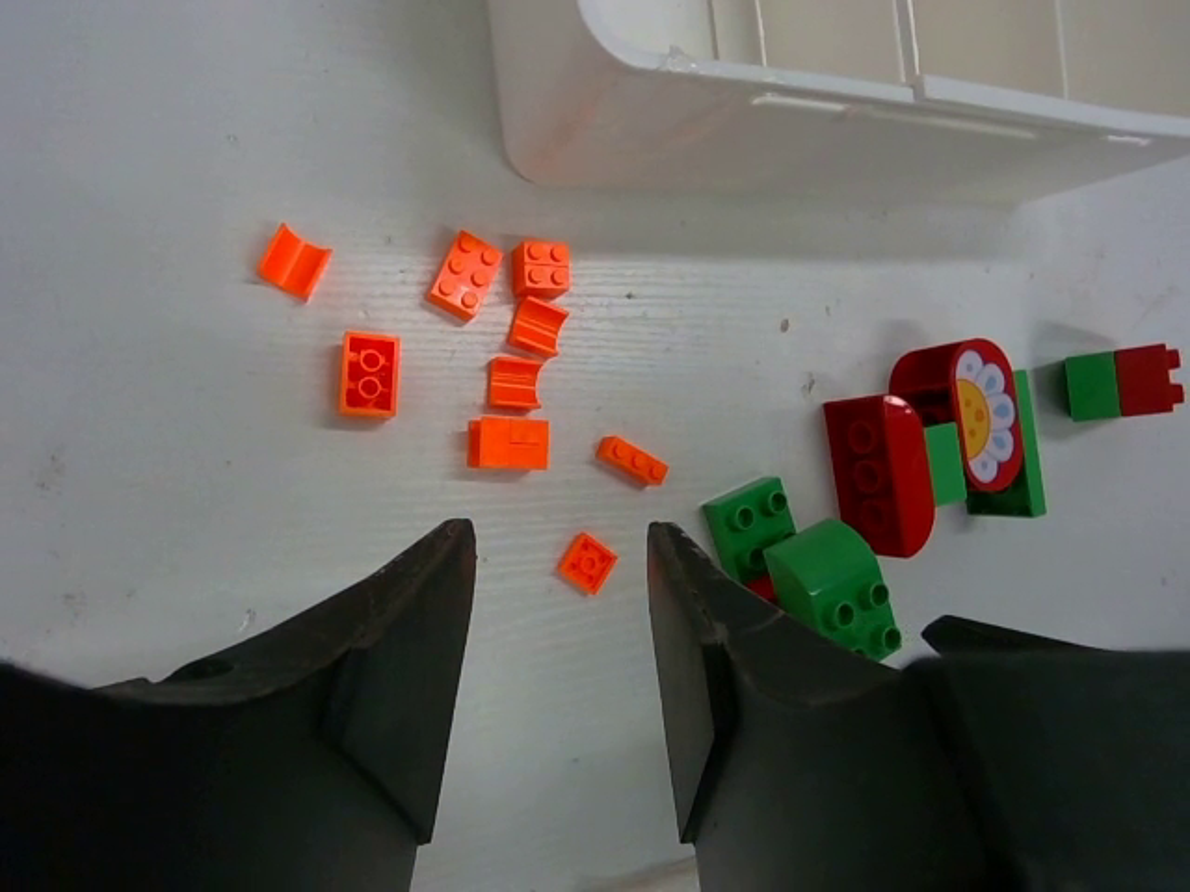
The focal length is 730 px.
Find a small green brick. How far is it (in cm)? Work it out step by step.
Position in the image: (750, 519)
Opposite edges: (739, 489), (765, 567)
Size in the image = √((765 − 739)² + (567 − 489)²) = 82 px
Physical size ≈ 3.0 cm
Depth = focal length × physical size ÷ size in the image = 730 × 3.0 ÷ 82 = 26.7 cm
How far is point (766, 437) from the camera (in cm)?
28.6
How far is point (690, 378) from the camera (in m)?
0.27
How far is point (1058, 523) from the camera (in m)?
0.36
